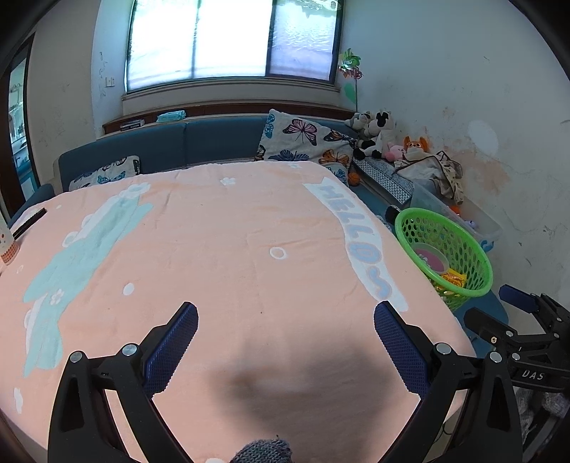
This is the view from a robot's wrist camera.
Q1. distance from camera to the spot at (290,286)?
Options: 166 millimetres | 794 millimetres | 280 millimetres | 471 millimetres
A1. 280 millimetres

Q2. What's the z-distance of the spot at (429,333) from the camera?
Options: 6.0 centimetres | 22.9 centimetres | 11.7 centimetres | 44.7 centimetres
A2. 22.9 centimetres

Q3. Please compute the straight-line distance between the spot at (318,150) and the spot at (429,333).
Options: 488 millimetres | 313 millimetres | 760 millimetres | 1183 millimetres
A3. 1183 millimetres

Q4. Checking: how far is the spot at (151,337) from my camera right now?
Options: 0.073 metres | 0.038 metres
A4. 0.073 metres

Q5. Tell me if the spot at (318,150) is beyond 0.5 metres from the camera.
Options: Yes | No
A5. Yes

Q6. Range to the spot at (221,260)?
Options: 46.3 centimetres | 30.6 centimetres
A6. 30.6 centimetres

